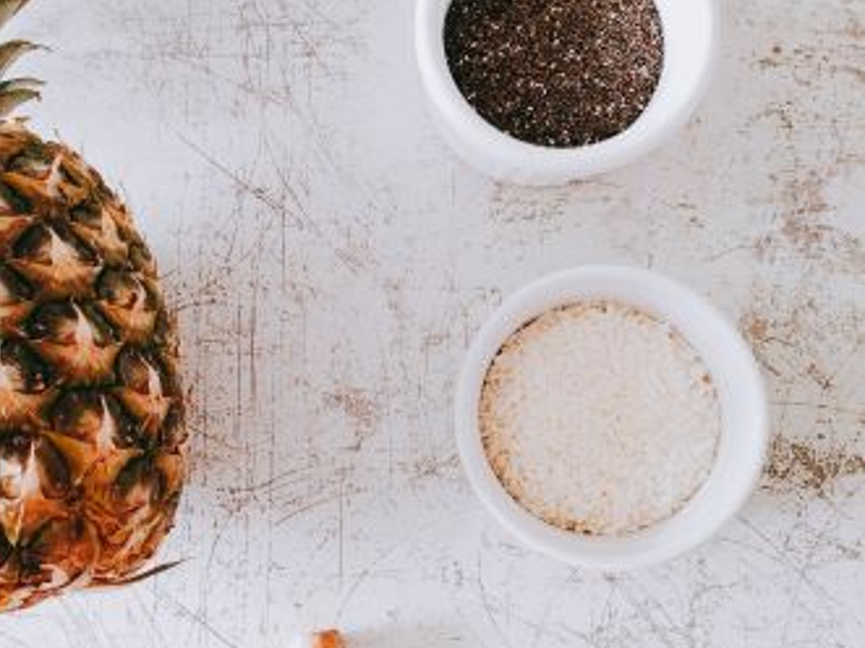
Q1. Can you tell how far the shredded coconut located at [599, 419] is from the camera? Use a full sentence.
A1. The camera is separated from the shredded coconut located at [599, 419] by 71.3 centimetres.

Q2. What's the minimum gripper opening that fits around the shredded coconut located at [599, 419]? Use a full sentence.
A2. The estimated width of the shredded coconut located at [599, 419] is 6.8 centimetres.

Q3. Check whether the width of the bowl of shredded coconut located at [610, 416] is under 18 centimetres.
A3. yep

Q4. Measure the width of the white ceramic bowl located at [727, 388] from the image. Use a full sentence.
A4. From the image, the width of the white ceramic bowl located at [727, 388] is estimated at 8.8 centimetres.

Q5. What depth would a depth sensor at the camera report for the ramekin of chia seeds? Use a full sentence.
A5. The ramekin of chia seeds is at a depth of 70.6 centimetres.

